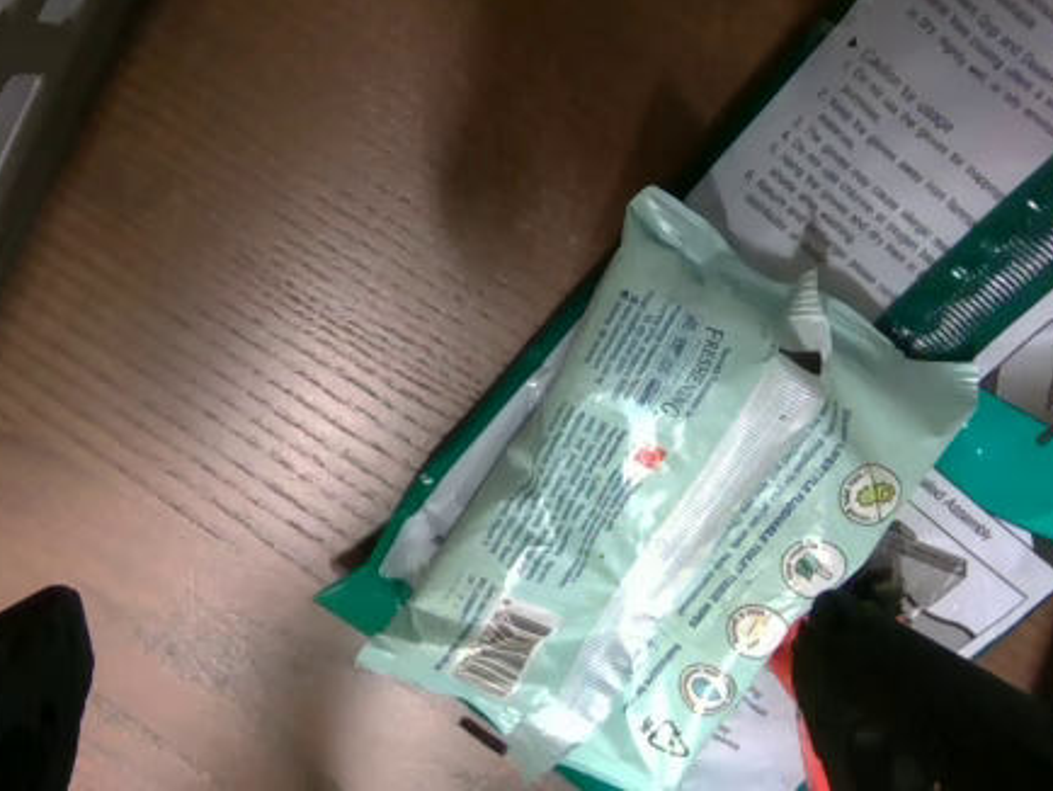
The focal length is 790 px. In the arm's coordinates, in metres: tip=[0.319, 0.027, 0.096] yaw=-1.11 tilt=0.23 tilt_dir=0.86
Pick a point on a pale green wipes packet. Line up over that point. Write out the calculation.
Pale green wipes packet: pixel (707, 471)
Where the gripper would land: (470, 385)
Error right in the picture ≈ 0.051 m
Error up in the picture ≈ -0.006 m
Picture right, in the arm's axes = (cos(yaw), sin(yaw)) = (cos(-1.11), sin(-1.11)) = (0.445, -0.896)
Picture up, in the arm's axes = (-sin(yaw), cos(yaw)) = (0.896, 0.445)
Move = error right * picture right + error up * picture up = 0.051 * (0.445, -0.896) + (-0.006) * (0.896, 0.445) = (0.017, -0.048) m
Goal = tip + move = (0.319, 0.027) + (0.017, -0.048) = (0.336, -0.021) m
Distance to move = sqrt(0.017^2 + (-0.048)^2) = 0.051 m
Lined up to begin with (within 0.02 m)? 0.051 >= 0.02, so no
